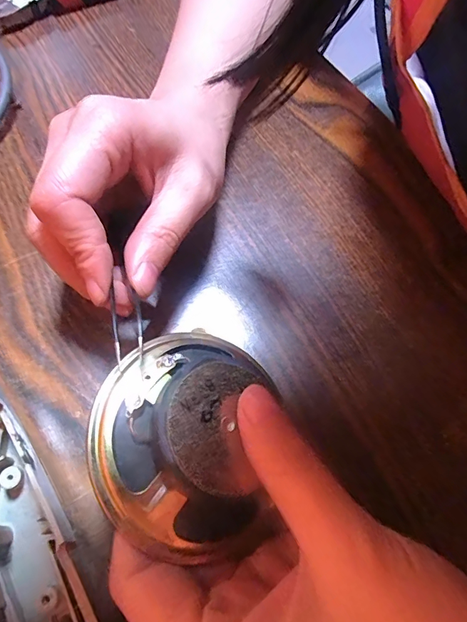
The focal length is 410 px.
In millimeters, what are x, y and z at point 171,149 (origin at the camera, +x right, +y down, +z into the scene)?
(-25, -65, 163)

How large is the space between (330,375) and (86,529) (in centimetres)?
11.6

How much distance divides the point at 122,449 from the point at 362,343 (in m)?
0.12

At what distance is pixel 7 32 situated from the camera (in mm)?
279

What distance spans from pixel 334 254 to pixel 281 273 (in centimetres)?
3.1

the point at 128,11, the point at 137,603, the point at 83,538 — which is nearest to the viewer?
the point at 137,603

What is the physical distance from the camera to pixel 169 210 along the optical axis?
16.0cm

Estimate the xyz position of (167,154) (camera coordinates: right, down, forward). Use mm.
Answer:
(-27, -63, 162)

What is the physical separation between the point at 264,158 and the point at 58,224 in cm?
15.1

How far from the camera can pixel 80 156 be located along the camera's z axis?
13.5cm

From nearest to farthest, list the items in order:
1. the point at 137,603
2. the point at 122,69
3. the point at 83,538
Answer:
the point at 137,603, the point at 83,538, the point at 122,69

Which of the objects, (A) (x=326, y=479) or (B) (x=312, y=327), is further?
(B) (x=312, y=327)

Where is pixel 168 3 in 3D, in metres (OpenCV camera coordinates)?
(-0.051, -0.243, 0.311)

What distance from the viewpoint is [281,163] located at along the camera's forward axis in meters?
0.25

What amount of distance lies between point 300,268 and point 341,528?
0.13 metres

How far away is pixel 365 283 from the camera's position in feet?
0.70

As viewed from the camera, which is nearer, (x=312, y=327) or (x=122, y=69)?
(x=312, y=327)

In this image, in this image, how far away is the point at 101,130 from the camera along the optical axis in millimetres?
140

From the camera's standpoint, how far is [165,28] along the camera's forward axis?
0.30m

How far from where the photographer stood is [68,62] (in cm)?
26.9

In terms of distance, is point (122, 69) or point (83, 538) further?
point (122, 69)

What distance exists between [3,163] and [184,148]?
0.422 feet

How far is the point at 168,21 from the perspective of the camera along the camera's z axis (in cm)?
29.9
